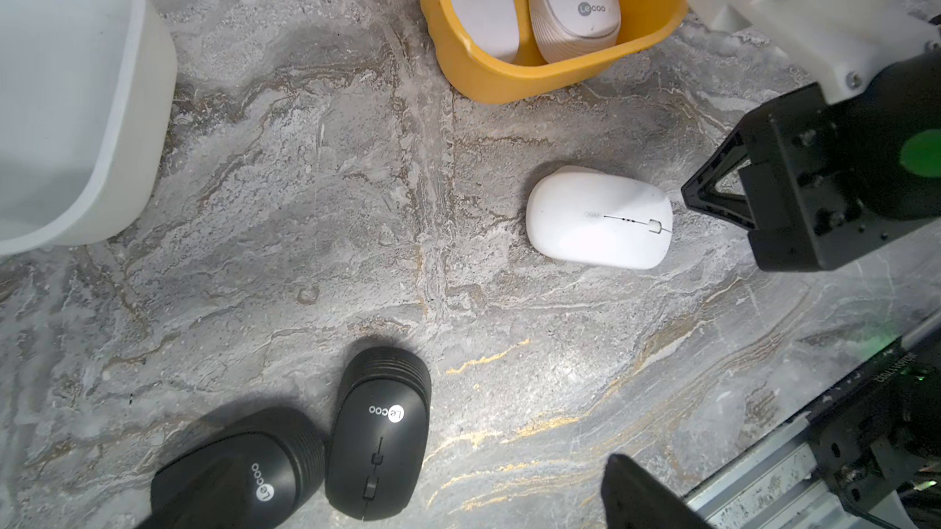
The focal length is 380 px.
### Is it untrue that the black mouse seen at [383, 417] is not left of the white mouse seen at [597, 217]?
Yes.

### Which way, left or right, would the white mouse seen at [597, 217] travel in the picture if someone kicked it straight away from the black mouse seen at [383, 417]?
Right.

